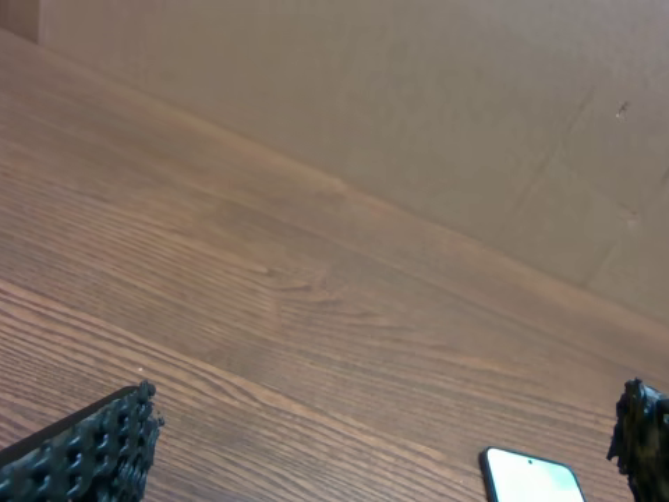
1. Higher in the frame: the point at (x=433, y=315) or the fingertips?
In the frame, the point at (x=433, y=315) appears higher than the fingertips.
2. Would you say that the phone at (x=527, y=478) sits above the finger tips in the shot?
No.
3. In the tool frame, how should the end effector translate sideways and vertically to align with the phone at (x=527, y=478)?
Move the gripper 0.108 m right and 0.206 m down.
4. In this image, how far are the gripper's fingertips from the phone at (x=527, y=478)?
Close to 0.271 m.
